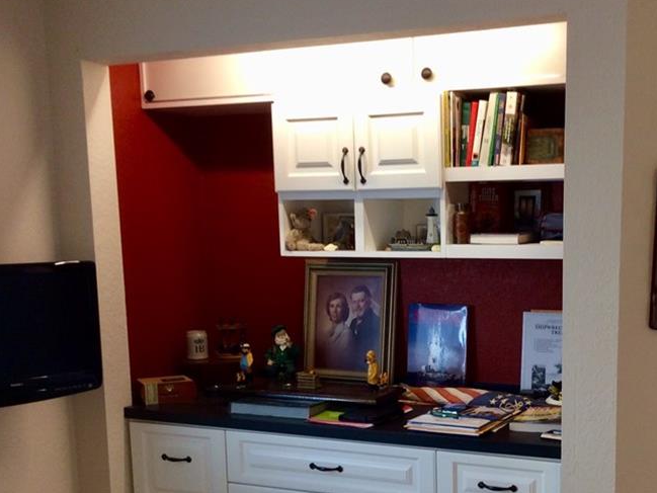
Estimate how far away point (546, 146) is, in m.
2.703
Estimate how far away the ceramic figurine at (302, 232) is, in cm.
298.9
